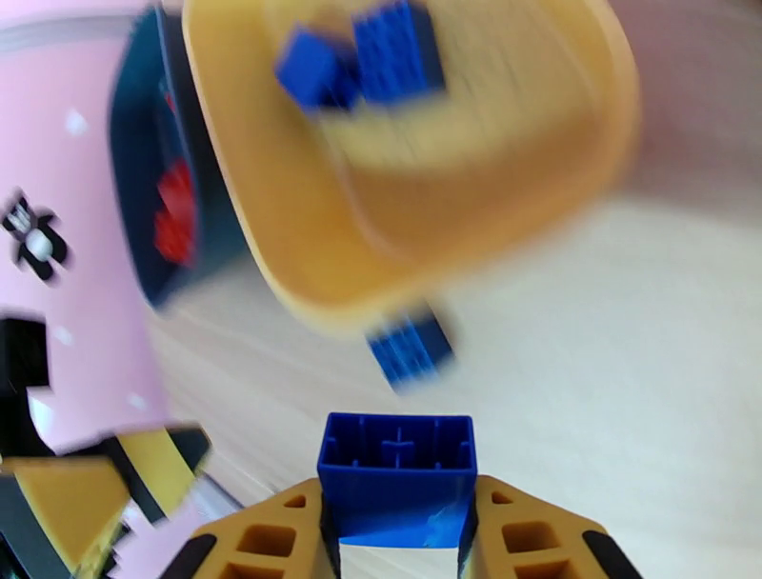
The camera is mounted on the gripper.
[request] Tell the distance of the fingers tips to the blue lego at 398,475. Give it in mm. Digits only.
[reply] 26
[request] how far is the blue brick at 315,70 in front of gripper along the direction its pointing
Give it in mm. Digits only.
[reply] 131
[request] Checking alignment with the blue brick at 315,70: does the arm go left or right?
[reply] left
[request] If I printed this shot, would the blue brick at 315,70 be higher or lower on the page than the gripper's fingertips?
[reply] higher
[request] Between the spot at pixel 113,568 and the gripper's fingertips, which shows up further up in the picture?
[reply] the gripper's fingertips
